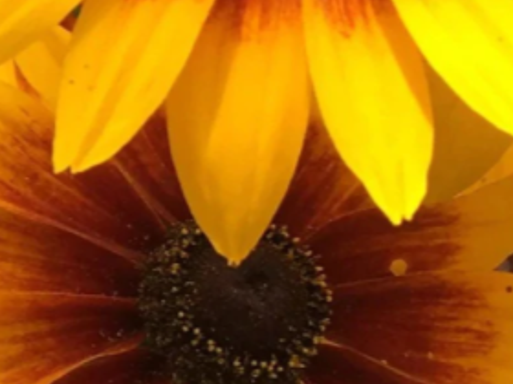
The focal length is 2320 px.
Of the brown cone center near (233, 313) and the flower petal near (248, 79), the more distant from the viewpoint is the brown cone center.
